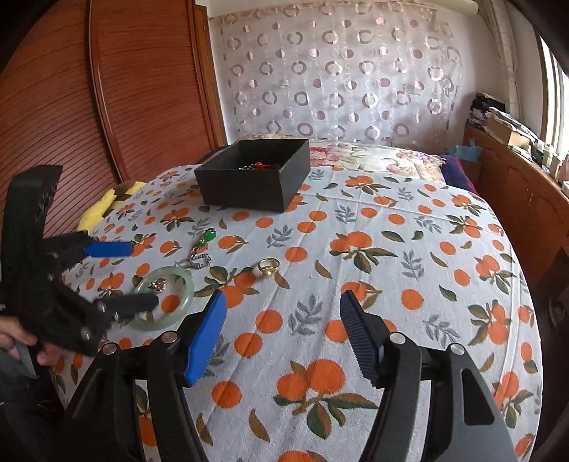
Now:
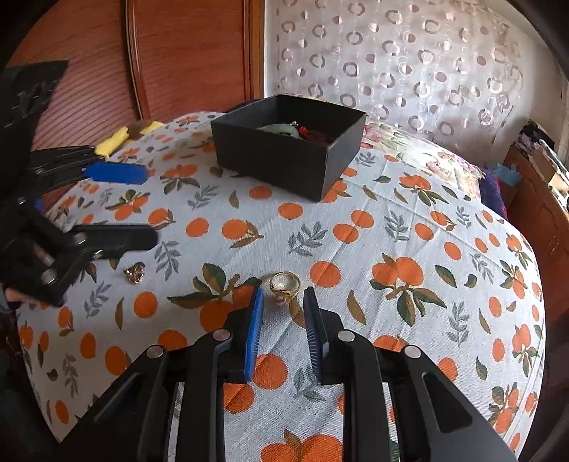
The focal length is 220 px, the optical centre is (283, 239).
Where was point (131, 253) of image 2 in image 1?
[151, 275]
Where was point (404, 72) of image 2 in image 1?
[350, 88]
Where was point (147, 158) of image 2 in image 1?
[144, 210]
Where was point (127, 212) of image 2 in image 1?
[140, 249]
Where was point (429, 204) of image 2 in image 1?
[372, 193]
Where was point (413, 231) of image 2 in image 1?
[359, 214]
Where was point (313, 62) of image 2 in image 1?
[265, 100]
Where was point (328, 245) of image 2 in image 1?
[294, 237]
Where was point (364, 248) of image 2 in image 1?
[322, 233]
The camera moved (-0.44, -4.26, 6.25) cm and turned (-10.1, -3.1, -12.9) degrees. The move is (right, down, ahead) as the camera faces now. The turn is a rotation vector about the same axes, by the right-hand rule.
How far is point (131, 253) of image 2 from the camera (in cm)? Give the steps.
Match in image 1: (151, 275)
Lens distortion: too large to triangulate
Estimated depth: about 15.4 cm
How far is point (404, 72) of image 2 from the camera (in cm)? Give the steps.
Match in image 1: (350, 88)
Lens distortion: too large to triangulate
Estimated depth: about 120.3 cm
